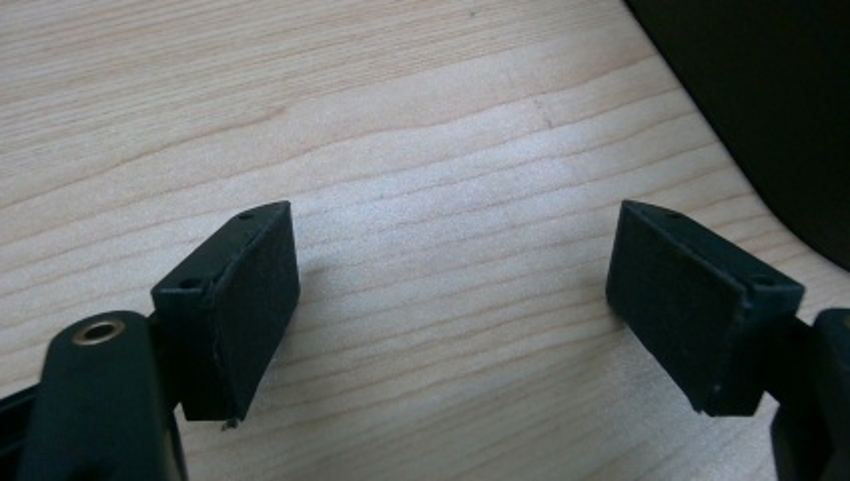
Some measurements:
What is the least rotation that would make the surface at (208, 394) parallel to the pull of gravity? about 52°
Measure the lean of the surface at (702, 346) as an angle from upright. about 6°
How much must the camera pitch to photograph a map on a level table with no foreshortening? about 22°
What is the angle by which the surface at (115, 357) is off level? about 38°
